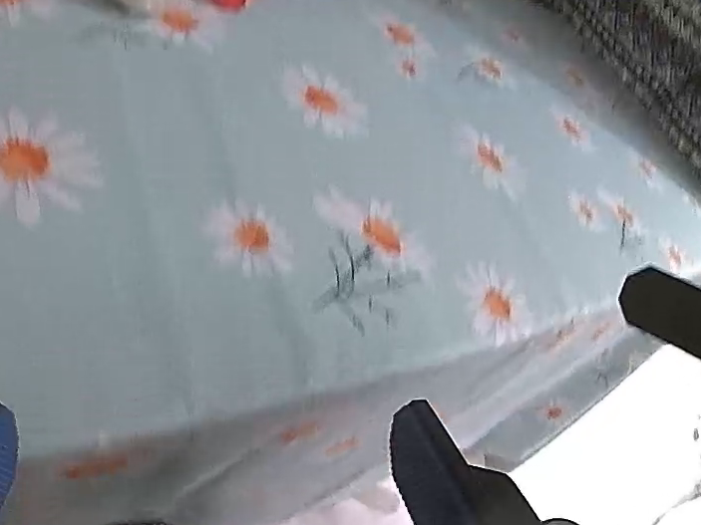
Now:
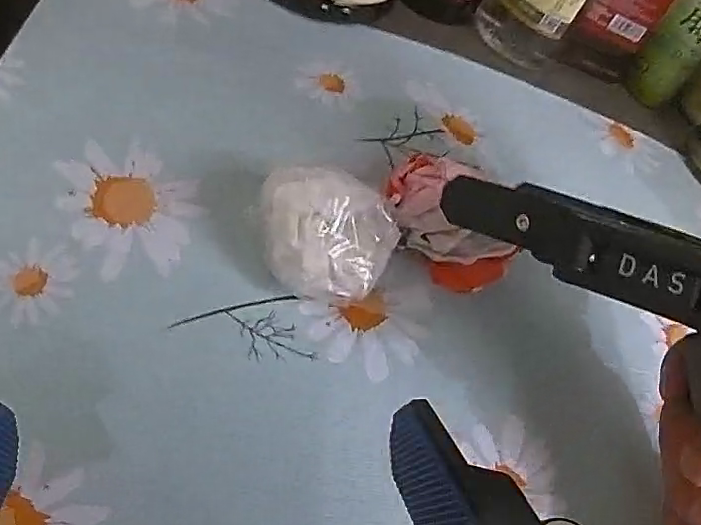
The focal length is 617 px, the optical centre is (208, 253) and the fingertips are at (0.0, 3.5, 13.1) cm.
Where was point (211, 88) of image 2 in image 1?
out of view
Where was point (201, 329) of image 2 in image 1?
[90, 36]
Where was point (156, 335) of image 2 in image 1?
[63, 45]
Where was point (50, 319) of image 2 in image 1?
out of view
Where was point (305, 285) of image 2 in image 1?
[145, 5]
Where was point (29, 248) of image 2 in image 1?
out of view
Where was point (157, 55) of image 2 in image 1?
out of view
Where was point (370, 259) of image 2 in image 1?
out of view
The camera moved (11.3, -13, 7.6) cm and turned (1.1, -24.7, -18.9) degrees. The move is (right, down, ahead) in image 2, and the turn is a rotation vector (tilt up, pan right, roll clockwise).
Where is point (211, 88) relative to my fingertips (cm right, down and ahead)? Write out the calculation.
Match in image 1: out of view, so can't triangulate
Estimated depth ≈ 29.7 cm
Right of the camera ≈ 0.2 cm
Down from the camera ≈ -8.2 cm
Offset = (right, down, depth) - fingertips = (0.2, -8.2, 29.7) - (0.0, 3.5, 13.1) = (0.2, -11.7, 16.6) cm
Between the fingers? no
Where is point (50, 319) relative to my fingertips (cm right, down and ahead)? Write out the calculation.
Match in image 1: out of view, so can't triangulate
Estimated depth ≈ 22.2 cm
Right of the camera = (x - centre x) * depth / focal length = (50 - 208) * 22.2 / 617 = -5.7 cm
Down from the camera = (y - centre y) * depth / focal length = (319 - 253) * 22.2 / 617 = 2.4 cm
Offset = (right, down, depth) - fingertips = (-5.7, 2.4, 22.2) - (0.0, 3.5, 13.1) = (-5.7, -1.1, 9.1) cm
Between the fingers? no
